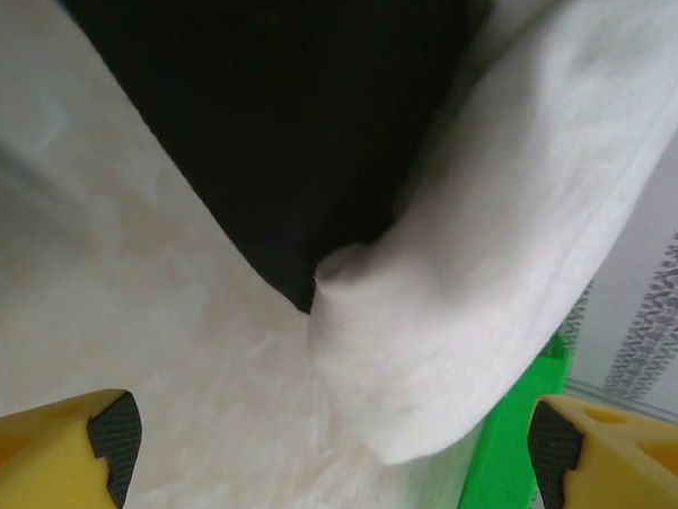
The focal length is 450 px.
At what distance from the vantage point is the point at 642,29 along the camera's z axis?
9.3 centimetres

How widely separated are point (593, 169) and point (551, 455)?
0.063 metres

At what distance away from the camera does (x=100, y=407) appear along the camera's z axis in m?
0.081

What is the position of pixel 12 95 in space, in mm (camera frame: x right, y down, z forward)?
(-71, -35, 94)

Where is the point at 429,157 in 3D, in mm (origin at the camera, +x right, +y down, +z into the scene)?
(22, -24, 108)

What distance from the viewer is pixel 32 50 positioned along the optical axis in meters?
0.095

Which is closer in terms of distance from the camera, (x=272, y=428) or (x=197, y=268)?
(x=197, y=268)

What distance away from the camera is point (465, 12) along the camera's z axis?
10.1 centimetres

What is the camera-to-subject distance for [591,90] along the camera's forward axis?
0.311 feet

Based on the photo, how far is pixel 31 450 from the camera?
0.066 meters

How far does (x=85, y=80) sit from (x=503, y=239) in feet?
0.354

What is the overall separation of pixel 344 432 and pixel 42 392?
20.4 centimetres

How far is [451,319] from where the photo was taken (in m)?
0.112

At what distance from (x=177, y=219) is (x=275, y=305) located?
0.219 ft

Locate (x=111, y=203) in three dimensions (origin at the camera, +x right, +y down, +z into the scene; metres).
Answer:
(-0.062, -0.014, 0.119)

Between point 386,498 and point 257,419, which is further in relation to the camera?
point 386,498

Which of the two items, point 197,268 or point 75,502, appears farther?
point 197,268

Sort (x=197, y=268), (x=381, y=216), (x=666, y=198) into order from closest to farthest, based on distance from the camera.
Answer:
(x=381, y=216), (x=197, y=268), (x=666, y=198)

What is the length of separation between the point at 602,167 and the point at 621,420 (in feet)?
0.184

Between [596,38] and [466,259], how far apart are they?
0.053m

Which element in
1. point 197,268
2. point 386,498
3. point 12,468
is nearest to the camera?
point 12,468

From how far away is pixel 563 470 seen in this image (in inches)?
3.29

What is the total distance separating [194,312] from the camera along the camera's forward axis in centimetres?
15.3
